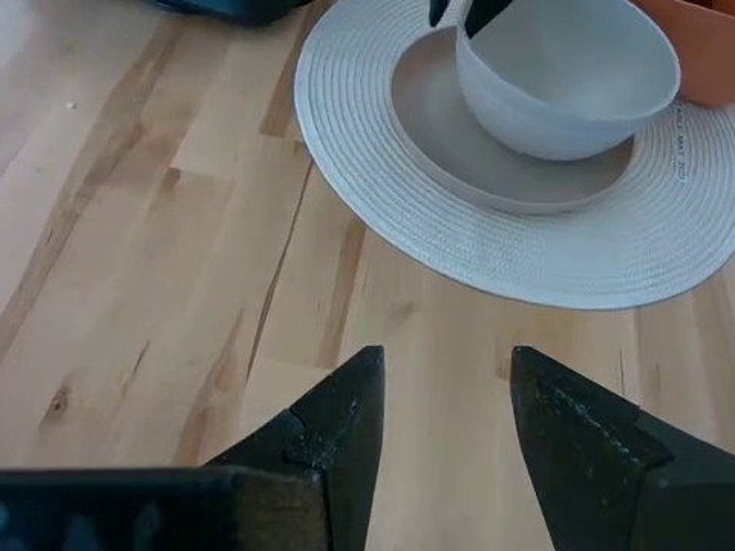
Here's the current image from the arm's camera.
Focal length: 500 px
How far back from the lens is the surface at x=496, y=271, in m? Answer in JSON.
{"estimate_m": 0.308}
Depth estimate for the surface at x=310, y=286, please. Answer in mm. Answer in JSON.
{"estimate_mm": 293}
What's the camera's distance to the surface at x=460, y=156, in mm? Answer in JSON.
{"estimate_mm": 351}
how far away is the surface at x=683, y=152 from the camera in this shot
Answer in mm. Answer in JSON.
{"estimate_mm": 380}
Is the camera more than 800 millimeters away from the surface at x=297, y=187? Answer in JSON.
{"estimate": false}
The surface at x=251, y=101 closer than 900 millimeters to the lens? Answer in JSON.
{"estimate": true}
